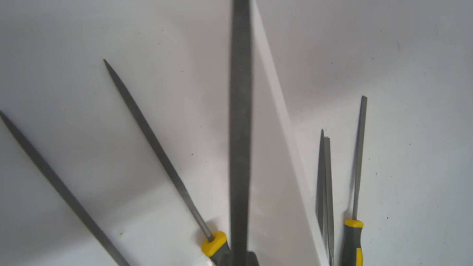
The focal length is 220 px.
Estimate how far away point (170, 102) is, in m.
0.145
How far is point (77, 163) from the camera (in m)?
0.123
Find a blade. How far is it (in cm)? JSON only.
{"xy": [127, 97], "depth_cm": 13.2}
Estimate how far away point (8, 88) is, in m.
0.109
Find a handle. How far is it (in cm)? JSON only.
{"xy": [352, 251], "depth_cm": 21.5}
